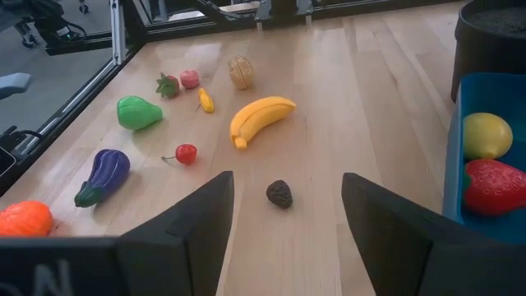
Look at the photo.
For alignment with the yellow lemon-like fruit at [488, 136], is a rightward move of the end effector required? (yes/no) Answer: Yes.
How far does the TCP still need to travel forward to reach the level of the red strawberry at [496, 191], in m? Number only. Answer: 0.080
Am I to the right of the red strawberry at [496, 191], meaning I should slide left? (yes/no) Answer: No.
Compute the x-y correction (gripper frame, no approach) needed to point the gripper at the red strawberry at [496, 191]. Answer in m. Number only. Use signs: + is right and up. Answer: 0.166, -0.046
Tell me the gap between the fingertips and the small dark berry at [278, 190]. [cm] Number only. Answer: 15.0
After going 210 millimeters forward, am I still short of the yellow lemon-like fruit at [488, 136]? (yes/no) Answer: No.
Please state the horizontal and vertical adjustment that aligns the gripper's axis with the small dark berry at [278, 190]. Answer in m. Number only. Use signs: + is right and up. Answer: 0.005, -0.074
